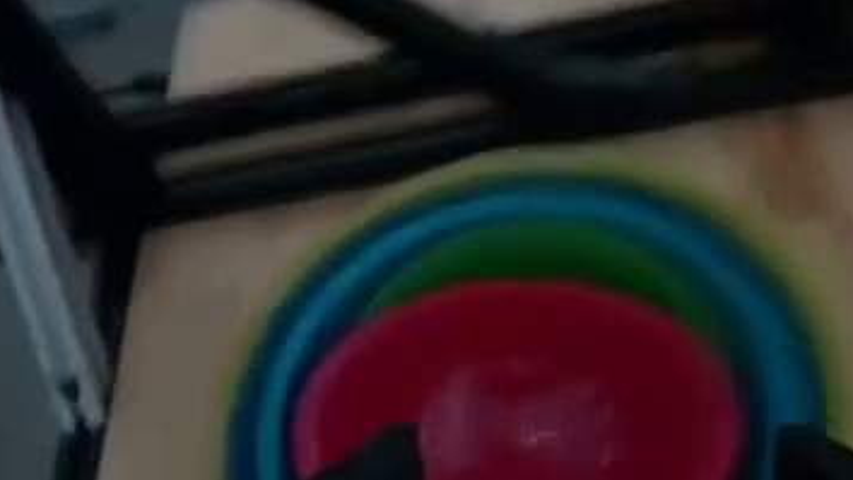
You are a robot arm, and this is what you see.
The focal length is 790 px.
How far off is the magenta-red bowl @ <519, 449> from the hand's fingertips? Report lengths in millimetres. 115 millimetres
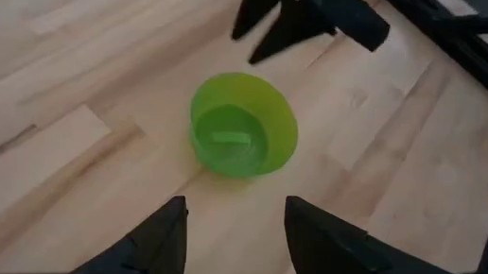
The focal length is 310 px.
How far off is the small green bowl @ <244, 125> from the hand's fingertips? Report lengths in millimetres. 268 millimetres
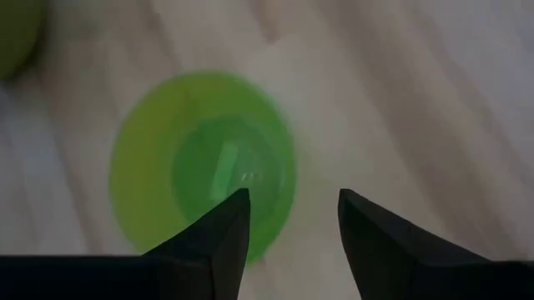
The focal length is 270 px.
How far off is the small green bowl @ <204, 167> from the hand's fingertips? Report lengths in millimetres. 107 millimetres
